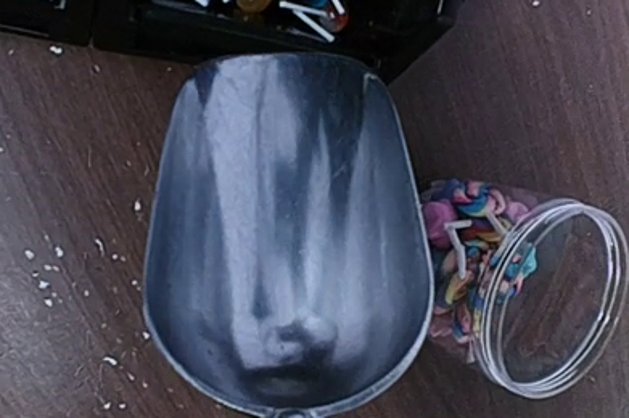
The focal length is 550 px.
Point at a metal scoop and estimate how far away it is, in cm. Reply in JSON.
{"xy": [291, 278], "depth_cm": 11.2}
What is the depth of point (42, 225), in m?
0.217
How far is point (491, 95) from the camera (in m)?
0.292
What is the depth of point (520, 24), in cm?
29.6
